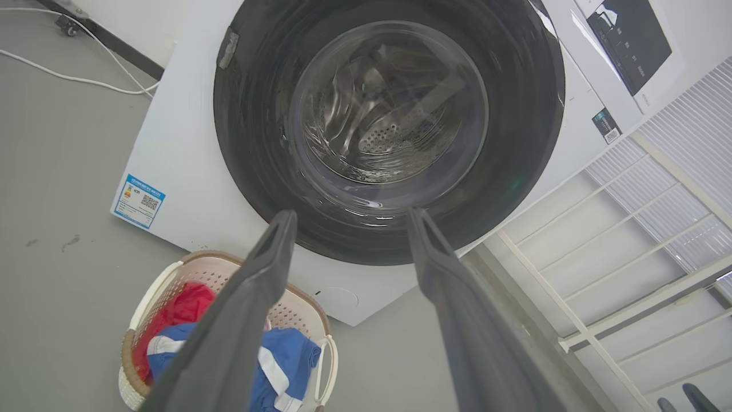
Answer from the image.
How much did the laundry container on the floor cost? Can't tell from the photo.
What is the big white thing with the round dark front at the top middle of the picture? It is a front-loading washing machine.
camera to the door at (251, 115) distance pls The camera is 15.5 inches from the door at (251, 115).
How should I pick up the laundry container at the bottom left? Lift it by its white handles and keep it level so nothing falls out.
